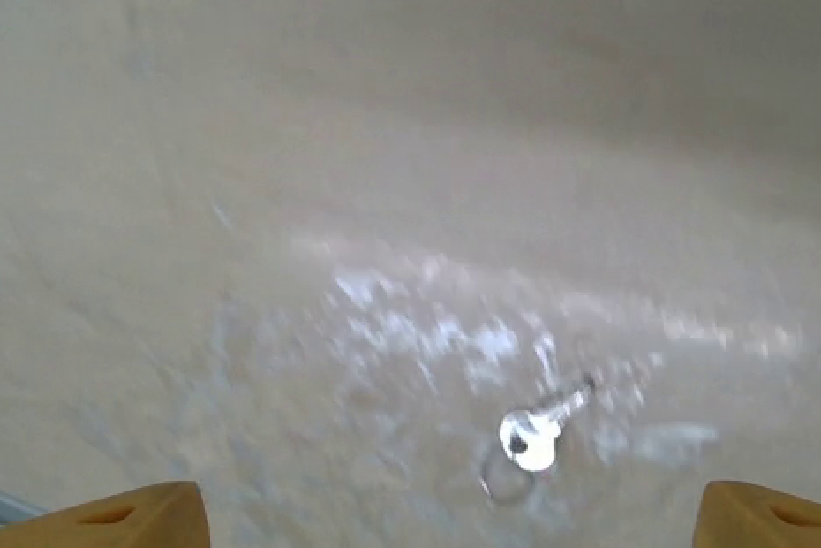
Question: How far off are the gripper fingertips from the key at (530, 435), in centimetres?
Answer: 8.4

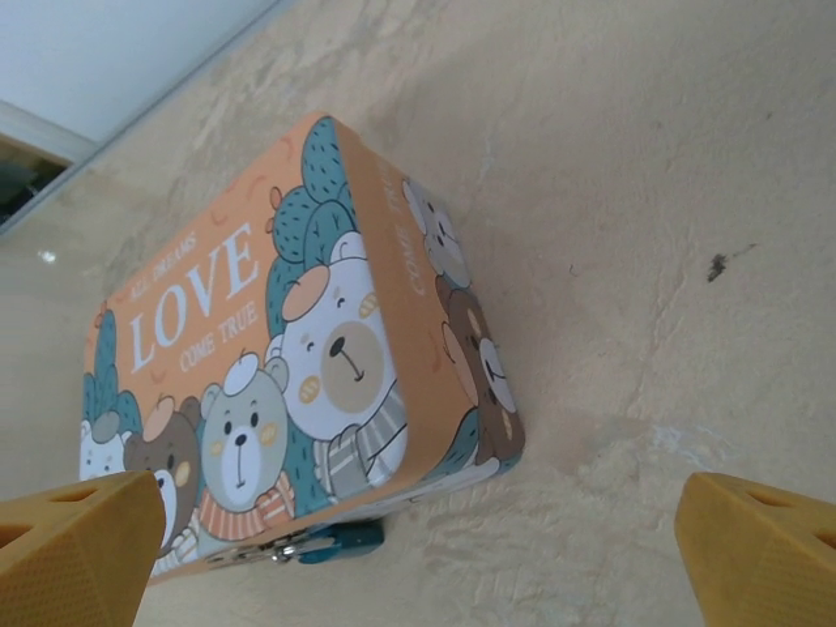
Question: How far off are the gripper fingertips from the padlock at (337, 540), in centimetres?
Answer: 11.5

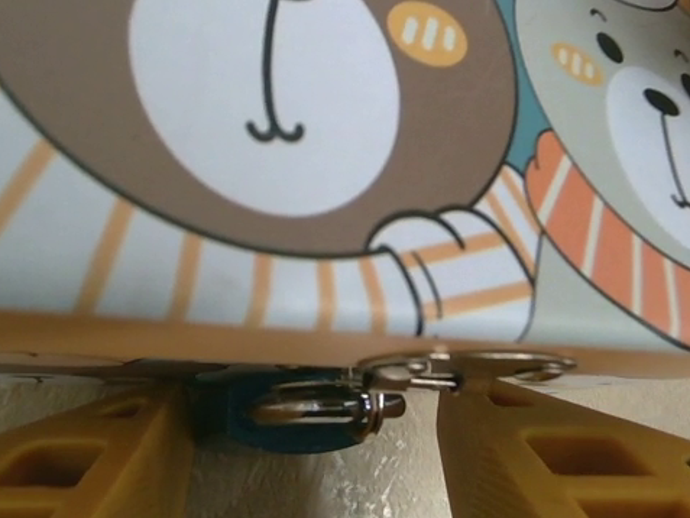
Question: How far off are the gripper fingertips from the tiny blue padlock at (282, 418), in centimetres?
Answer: 2.1

